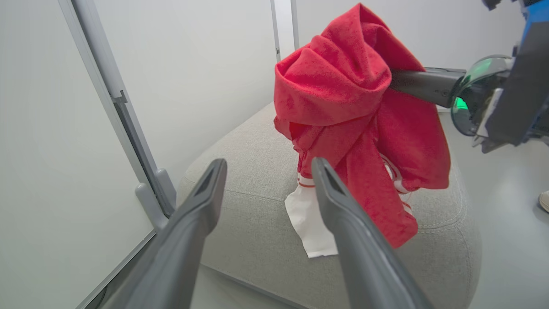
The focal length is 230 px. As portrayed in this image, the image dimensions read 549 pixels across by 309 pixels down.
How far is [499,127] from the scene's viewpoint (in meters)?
0.120

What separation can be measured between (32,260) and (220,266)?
388 millimetres

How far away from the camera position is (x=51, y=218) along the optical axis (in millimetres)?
469

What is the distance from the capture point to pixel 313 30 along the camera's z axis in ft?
4.545

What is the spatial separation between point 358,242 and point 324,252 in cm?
29.9

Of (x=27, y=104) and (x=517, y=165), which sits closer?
(x=27, y=104)

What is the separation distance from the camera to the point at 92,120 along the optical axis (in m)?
0.530

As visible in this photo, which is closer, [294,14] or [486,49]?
[486,49]

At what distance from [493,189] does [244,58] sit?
1.179 meters

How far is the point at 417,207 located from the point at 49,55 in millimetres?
733

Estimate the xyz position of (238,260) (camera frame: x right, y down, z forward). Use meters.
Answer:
(-0.071, 0.212, 0.451)

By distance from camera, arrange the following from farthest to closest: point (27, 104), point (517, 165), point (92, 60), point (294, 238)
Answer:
point (517, 165)
point (92, 60)
point (27, 104)
point (294, 238)

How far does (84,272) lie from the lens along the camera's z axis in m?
0.537

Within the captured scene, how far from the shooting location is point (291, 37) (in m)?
1.458

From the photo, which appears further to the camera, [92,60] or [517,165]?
[517,165]

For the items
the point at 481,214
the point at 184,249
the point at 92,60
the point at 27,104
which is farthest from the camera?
the point at 481,214

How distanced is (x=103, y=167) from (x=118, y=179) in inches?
2.17

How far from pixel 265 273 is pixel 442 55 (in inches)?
54.44

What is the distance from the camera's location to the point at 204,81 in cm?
87.4

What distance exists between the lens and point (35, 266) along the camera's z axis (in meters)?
0.444

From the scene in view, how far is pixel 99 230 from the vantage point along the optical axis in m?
0.566

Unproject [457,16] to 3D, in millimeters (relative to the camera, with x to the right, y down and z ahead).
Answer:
(903, -678, 1035)

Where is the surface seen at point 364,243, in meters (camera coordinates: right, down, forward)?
(0.025, 0.024, 0.062)
